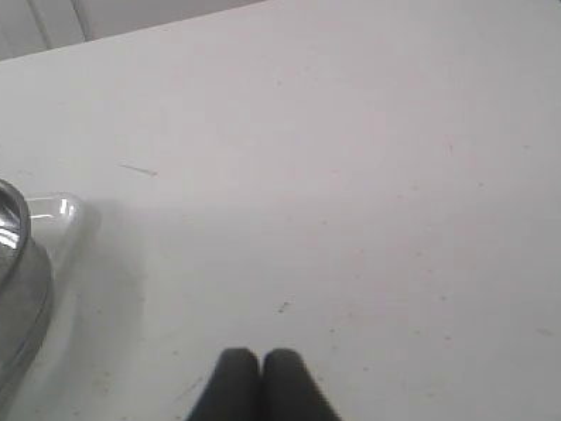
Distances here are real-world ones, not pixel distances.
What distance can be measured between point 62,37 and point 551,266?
0.851 meters

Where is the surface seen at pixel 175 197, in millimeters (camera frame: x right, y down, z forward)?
(-69, -9, 454)

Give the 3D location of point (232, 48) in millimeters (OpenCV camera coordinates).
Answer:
(-43, -146, 627)

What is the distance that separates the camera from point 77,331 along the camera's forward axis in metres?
0.368

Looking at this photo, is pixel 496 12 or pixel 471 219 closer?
pixel 471 219

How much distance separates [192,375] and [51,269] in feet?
0.363

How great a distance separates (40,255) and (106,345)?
59mm

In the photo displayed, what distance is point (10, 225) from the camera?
1.318 ft

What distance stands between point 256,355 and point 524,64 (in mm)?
311

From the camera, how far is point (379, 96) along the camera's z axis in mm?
512

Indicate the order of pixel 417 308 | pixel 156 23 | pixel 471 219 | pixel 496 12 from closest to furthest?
pixel 417 308 → pixel 471 219 → pixel 496 12 → pixel 156 23

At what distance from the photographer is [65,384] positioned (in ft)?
1.114

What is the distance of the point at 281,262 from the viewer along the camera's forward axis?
385 mm

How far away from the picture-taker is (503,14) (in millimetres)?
581

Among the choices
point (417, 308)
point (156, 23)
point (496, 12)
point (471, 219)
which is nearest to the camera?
point (417, 308)

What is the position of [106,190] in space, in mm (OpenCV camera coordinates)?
(-120, -14, 476)

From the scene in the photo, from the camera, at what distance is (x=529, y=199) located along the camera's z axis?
0.392 m

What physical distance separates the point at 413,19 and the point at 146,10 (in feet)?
1.732

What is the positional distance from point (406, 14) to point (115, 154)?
285 millimetres

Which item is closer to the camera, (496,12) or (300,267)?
(300,267)

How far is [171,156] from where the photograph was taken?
19.55 inches

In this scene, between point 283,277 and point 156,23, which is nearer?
point 283,277

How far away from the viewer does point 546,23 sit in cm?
55.6
